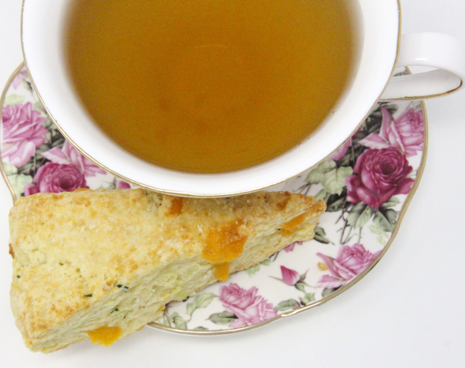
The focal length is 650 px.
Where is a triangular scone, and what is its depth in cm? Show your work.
Position in the image: (135, 254)
Edges: (12, 284), (323, 208)
Size in the image = sqrt((323 - 12)^2 + (284 - 208)^2) = 320 px
Actual size ≈ 10.0 cm
Distance from the camera = focal length * actual size / size in the image = 650 * 10.0 / 320 = 20.3 cm
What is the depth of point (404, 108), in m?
0.224
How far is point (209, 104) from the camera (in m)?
0.206
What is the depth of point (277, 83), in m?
0.207
